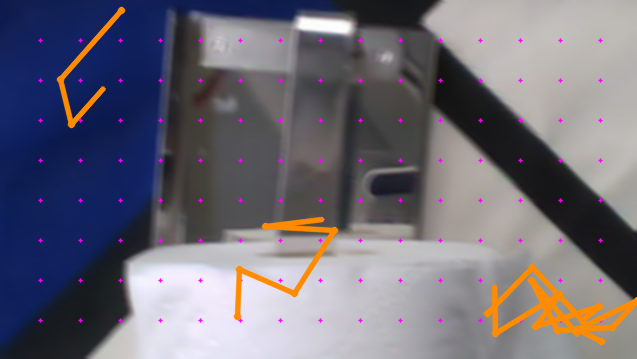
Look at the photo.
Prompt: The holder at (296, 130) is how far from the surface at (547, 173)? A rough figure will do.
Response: 0.12 meters.

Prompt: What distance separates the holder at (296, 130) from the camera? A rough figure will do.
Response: 0.28 meters.

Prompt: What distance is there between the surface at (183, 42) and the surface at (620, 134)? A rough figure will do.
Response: 0.18 meters.

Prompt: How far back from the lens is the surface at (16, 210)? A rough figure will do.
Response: 0.34 meters.

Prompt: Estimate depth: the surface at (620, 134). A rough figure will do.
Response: 0.35 meters.

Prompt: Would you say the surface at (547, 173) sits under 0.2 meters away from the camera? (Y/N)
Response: N.

